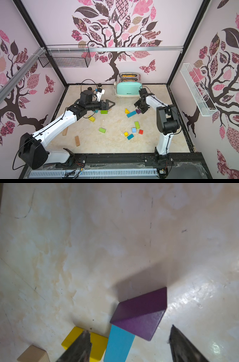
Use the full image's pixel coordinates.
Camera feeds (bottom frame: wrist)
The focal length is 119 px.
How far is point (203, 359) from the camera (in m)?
0.066
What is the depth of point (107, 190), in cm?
10.2
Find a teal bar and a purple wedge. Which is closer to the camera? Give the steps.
Teal bar: pixel (119, 347), depth ≈ 15.2 cm
Purple wedge: pixel (138, 315), depth ≈ 10.7 cm
Comparison: 10.7 < 15.2
Closer: purple wedge
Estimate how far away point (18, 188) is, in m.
0.124
